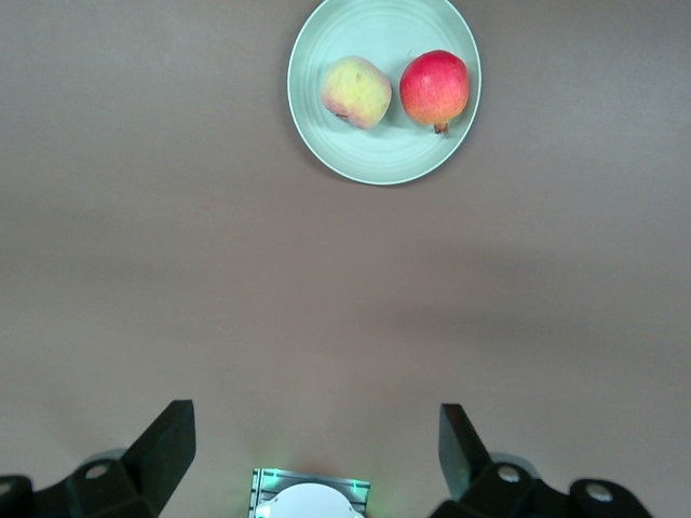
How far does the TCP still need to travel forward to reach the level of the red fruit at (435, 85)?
Around 12.0 in
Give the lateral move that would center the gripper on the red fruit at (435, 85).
Right by 4.2 in
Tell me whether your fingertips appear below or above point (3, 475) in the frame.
Above
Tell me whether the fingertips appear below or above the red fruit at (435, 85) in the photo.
Below
